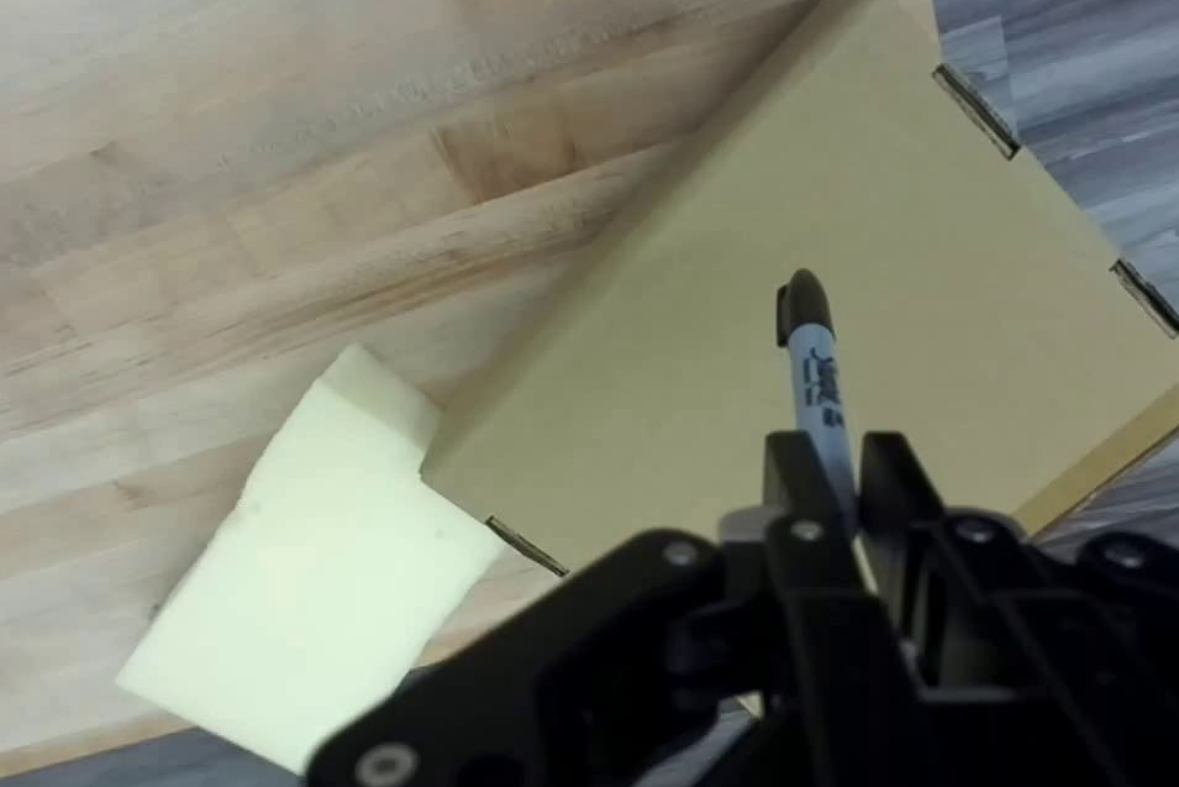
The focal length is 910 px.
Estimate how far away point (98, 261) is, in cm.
47.7
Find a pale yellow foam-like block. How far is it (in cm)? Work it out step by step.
Location: (300, 571)
Endpoints: (232, 511), (422, 649)
Apparent size = √((422 − 232)² + (649 − 511)²) = 235 px
Physical size ≈ 13.0 cm
Depth = focal length × physical size ÷ apparent size = 910 × 13.0 ÷ 235 = 50.3 cm
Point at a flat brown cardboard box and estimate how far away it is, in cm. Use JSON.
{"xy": [673, 362], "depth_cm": 41.1}
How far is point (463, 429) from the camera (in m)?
0.436
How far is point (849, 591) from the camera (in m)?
0.106
